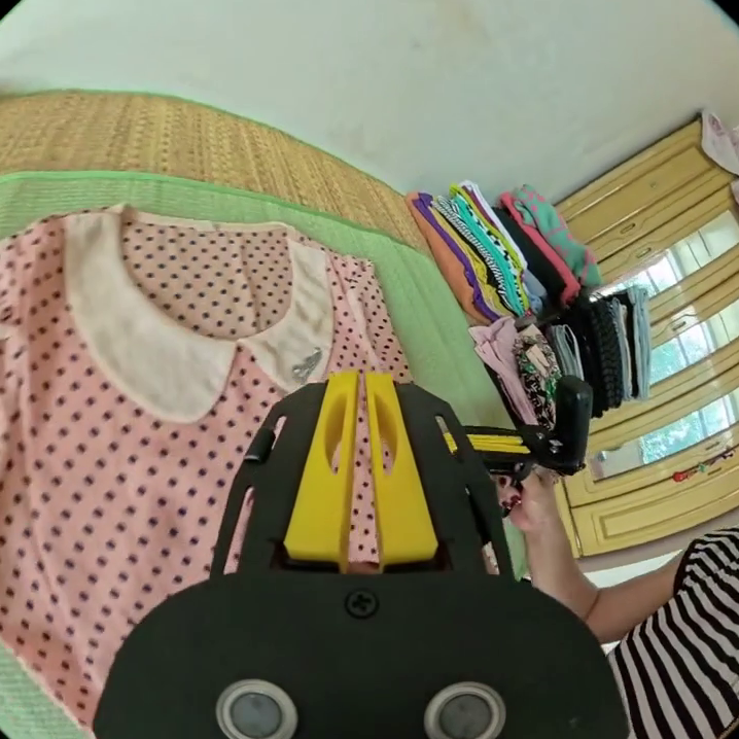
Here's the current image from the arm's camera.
**Question:** What's the camera's distance to the spot at pixel 302,222? Tell me briefly.
**Answer:** About 47.0 cm.

**Question:** Compute the depth of the spot at pixel 117,300 in camera coordinates. Tell me briefly.
**Answer:** About 20.8 cm.

**Question:** Guess how far the spot at pixel 236,298 is from the lens. Tell me briefly.
**Answer:** Maybe 31.6 cm.

**Question:** Which of these two is further from the camera: the spot at pixel 500,329, the spot at pixel 121,291? Tell me briefly.
**Answer:** The more distant is the spot at pixel 500,329.

**Question:** If I'm looking through this camera, how far away is the spot at pixel 606,319? Tell me briefly.
**Answer:** It's about 97.5 cm away.

